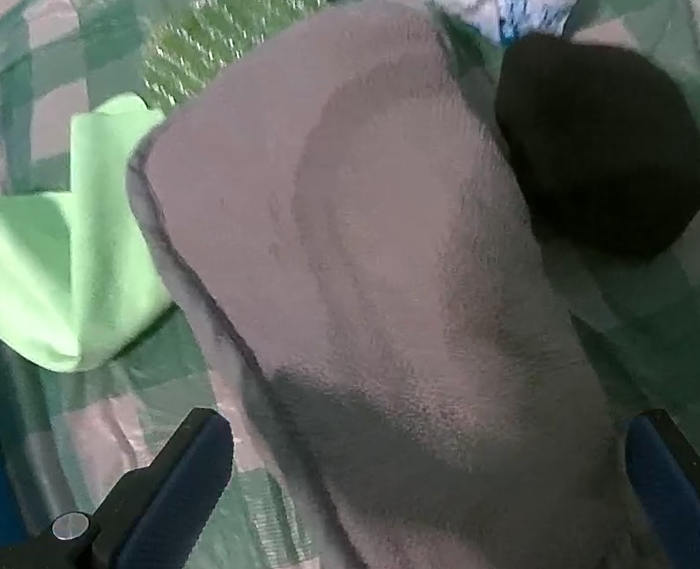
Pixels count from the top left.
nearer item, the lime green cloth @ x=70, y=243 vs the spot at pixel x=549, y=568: spot at pixel x=549, y=568
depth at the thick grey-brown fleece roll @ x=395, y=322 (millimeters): 121
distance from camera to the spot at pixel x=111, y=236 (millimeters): 177
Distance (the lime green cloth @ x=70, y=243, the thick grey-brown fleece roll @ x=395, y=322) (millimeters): 132
